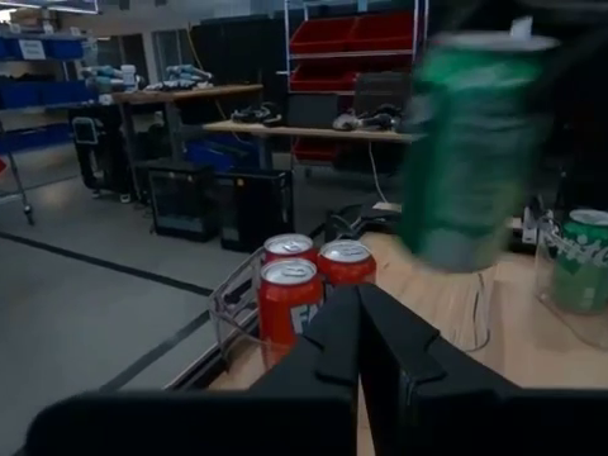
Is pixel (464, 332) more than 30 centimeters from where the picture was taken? Yes.
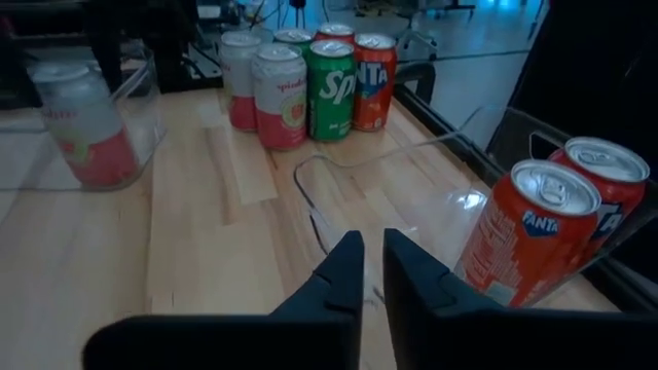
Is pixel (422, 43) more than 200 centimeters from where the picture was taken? Yes.
